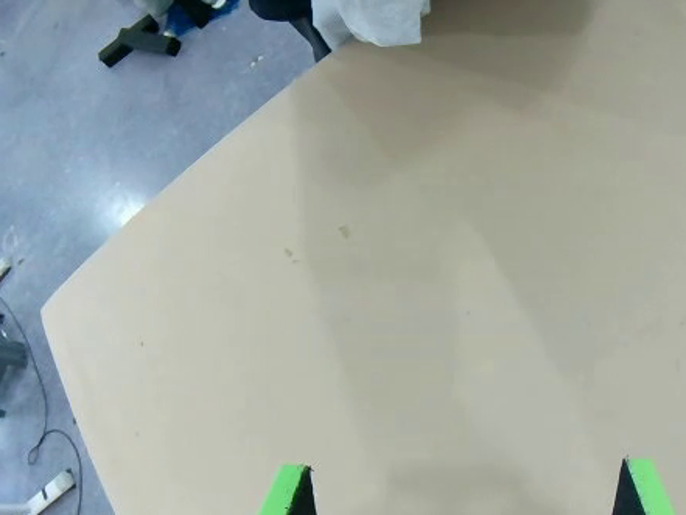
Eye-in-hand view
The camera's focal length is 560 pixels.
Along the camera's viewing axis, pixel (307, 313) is 50.7 cm out.
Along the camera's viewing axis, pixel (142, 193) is 183.9 cm out.
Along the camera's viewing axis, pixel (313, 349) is 49.5 cm out.
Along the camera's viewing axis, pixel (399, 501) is 43.0 cm out.
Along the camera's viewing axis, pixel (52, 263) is 192.6 cm out.
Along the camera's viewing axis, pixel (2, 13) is 279.4 cm out.
